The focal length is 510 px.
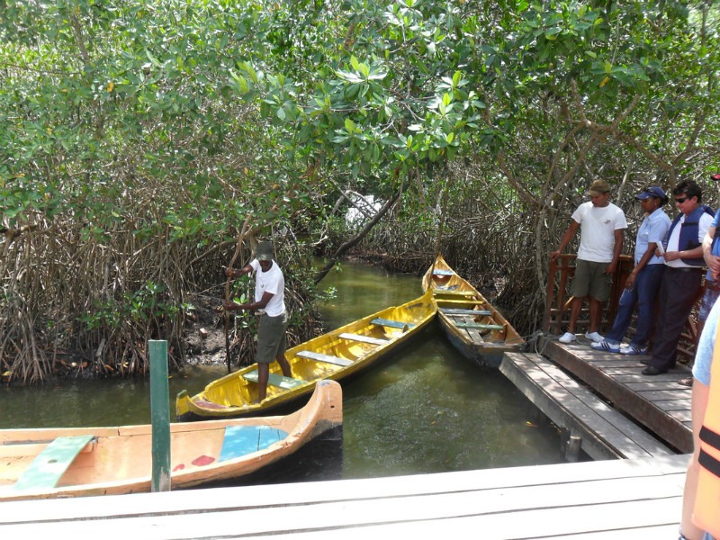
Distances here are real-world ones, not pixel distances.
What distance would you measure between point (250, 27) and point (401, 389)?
453 cm

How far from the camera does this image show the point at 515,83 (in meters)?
4.33

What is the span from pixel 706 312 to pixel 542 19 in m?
2.44

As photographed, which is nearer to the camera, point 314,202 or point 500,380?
point 500,380

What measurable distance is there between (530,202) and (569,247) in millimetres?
2164

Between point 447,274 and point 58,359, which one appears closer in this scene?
point 58,359

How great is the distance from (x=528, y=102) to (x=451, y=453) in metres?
4.08

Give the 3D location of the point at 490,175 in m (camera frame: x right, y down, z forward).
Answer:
(2.50, -1.81, 9.75)

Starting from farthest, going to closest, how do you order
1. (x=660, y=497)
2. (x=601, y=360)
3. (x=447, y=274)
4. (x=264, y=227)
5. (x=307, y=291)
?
(x=447, y=274)
(x=307, y=291)
(x=264, y=227)
(x=601, y=360)
(x=660, y=497)

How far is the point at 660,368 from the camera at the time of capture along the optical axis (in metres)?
4.19

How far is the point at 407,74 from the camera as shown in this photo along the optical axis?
497cm

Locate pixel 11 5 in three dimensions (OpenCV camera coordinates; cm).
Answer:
(-308, -233, 447)

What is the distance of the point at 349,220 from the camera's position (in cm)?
1509

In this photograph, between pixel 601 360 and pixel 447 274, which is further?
pixel 447 274

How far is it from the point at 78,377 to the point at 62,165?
2724 millimetres

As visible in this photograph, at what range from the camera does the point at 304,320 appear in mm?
7598

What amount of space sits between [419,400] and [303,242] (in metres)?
3.19

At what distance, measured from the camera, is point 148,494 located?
2344 mm

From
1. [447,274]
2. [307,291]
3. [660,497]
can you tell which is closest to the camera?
[660,497]

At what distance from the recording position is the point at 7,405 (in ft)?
18.6

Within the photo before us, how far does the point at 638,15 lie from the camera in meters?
4.21

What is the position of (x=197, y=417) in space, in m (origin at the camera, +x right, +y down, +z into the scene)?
(-1.41, 1.28, 4.41)

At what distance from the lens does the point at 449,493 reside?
2385 mm
